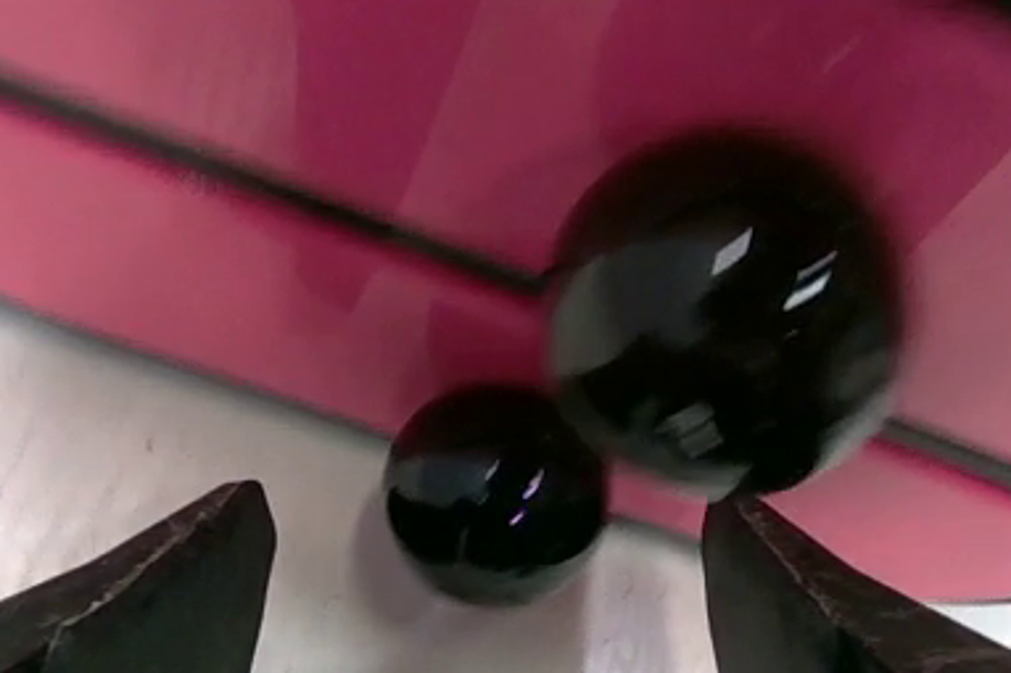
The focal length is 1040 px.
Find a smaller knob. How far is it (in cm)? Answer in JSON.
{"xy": [494, 497], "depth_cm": 12.9}
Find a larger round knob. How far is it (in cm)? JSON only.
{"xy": [729, 312], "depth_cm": 8.5}
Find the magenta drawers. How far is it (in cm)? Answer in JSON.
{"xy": [223, 17], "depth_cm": 8.8}
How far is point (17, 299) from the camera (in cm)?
15.0
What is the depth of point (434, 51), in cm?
8.4
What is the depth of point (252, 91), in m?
0.096
